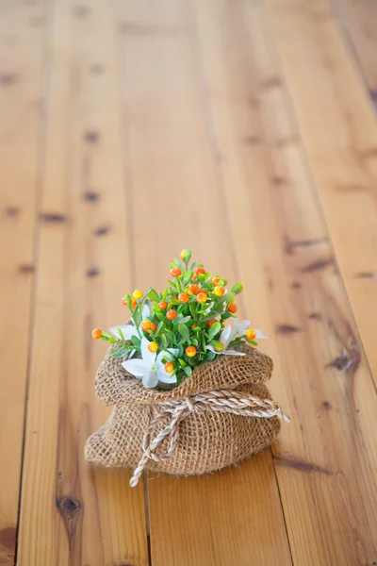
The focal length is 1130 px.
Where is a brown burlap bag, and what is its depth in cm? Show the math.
Location: (187, 418)
Opposite edges: (89, 439), (275, 403)
Apparent size = √((275 - 89)² + (439 - 403)²) = 189 px
Real size ≈ 11.6 cm
Distance from the camera = focal length × real size / apparent size = 1130 × 11.6 / 189 = 69.4 cm
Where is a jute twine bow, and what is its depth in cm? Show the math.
Location: (192, 405)
Opposite edges: (143, 442), (273, 401)
Apparent size = √((273 - 143)² + (442 - 401)²) = 136 px
Real size ≈ 8.2 cm
Distance from the camera = focal length × real size / apparent size = 1130 × 8.2 / 136 = 68.1 cm
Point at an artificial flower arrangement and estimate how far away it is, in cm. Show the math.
Location: (184, 379)
Opposite edges: (169, 472), (201, 264)
Apparent size = √((201 - 169)² + (472 - 264)²) = 210 px
Real size ≈ 12.7 cm
Distance from the camera = focal length × real size / apparent size = 1130 × 12.7 / 210 = 68.3 cm
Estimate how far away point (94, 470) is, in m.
0.731
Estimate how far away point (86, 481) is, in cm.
72.5
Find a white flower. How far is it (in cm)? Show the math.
Location: (151, 366)
Opposite edges: (122, 362), (175, 375)
Apparent size = √((175 - 122)² + (375 - 362)²) = 55 px
Real size ≈ 3.2 cm
Distance from the camera = focal length × real size / apparent size = 1130 × 3.2 / 55 = 65.7 cm
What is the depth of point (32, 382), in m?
0.783
